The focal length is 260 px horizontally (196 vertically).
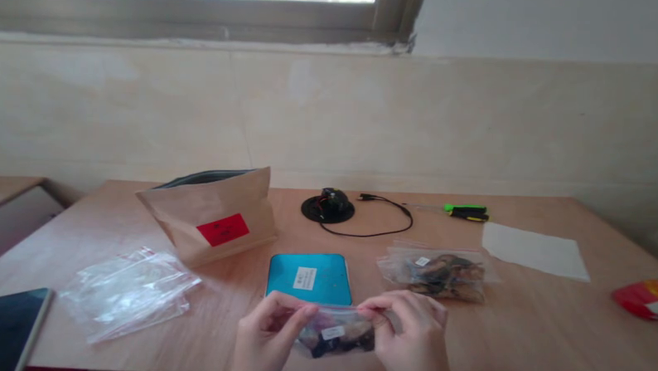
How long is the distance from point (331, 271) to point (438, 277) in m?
0.167

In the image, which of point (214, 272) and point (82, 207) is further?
point (82, 207)

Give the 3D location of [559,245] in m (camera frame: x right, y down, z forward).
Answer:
(0.469, 0.164, 0.550)

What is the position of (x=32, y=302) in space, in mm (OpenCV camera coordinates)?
(-436, 225, 334)

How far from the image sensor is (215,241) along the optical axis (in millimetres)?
398

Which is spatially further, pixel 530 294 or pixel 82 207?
pixel 82 207

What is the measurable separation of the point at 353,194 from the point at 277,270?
0.337 m

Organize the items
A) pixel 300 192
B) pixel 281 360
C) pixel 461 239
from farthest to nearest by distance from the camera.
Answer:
1. pixel 300 192
2. pixel 461 239
3. pixel 281 360

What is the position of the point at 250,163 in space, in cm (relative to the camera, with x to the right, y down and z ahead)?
(-18.9, -6.7, 63.8)

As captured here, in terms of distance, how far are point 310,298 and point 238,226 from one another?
18.2 cm

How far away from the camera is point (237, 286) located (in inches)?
15.95

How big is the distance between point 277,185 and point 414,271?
1.348 ft

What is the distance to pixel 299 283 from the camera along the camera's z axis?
1.270 ft

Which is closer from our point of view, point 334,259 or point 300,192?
point 334,259

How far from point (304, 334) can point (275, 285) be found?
12.8 centimetres

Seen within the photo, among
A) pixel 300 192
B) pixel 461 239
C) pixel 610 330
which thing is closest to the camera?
pixel 610 330

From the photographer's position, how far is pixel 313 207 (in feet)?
2.001

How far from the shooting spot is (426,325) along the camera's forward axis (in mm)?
218

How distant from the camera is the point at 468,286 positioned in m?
0.405

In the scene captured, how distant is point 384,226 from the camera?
0.573 metres

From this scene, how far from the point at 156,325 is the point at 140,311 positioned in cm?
3.6

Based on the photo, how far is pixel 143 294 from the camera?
0.361 m

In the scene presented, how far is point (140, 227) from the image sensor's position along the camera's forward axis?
512 millimetres
